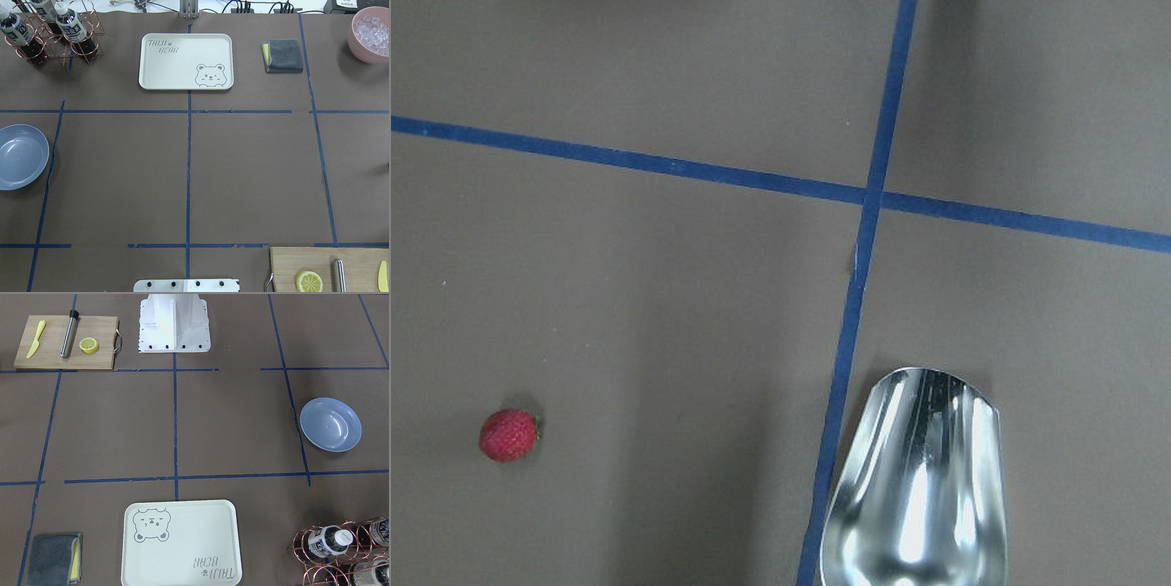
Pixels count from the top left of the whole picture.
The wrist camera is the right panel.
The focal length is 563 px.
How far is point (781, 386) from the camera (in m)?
0.340
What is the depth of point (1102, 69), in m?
0.322
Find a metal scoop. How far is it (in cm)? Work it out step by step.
Pixel: (915, 489)
Edges: (840, 476), (1002, 476)
Size in pixels = 1002 - 840 = 162 px
Real size ~ 9.1 cm
Distance = focal length * real size / size in pixels = 563 * 9.1 / 162 = 31.6 cm
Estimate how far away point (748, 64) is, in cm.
34.0
